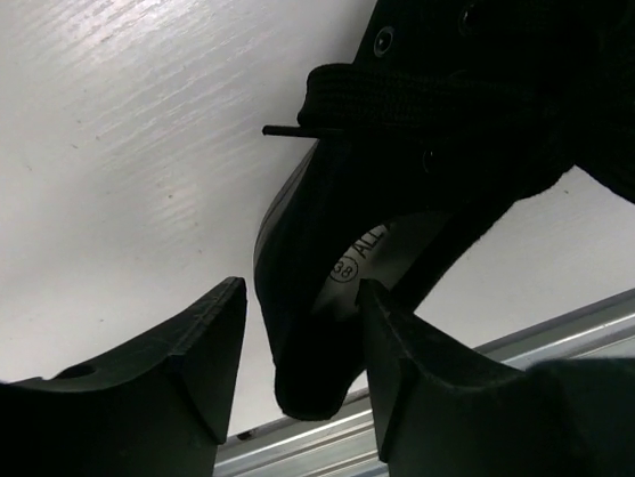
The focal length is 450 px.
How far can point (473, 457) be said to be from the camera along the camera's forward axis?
1.69 inches

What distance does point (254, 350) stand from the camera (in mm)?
239

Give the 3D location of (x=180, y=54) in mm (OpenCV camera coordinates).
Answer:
(-49, -66, 158)

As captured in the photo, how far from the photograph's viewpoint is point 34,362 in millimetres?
237

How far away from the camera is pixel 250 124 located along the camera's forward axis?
6.78 inches

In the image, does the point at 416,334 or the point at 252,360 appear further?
the point at 252,360

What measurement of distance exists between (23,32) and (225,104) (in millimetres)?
71

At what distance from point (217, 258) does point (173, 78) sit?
0.265ft

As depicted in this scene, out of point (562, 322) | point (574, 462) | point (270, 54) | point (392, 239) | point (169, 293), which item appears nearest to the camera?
point (574, 462)

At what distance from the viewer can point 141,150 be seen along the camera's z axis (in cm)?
17.6

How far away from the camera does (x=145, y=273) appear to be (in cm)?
20.9

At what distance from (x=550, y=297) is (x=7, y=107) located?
25.5 cm

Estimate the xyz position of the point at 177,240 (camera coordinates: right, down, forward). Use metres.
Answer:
(-0.063, 0.001, 0.200)

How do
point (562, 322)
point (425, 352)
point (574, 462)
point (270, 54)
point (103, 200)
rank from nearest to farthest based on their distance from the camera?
point (574, 462) < point (425, 352) < point (270, 54) < point (103, 200) < point (562, 322)

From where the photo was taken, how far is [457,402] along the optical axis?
0.044m

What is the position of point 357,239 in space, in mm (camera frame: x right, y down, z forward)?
(11, 0, 128)

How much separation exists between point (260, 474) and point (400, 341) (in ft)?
0.837

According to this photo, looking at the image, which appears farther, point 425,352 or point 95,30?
point 95,30

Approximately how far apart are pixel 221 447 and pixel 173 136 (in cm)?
11.9

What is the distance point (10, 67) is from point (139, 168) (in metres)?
0.055

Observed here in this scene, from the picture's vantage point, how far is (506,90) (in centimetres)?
9.9

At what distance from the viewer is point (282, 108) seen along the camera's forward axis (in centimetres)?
17.0

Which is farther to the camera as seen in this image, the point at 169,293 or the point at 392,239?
the point at 169,293
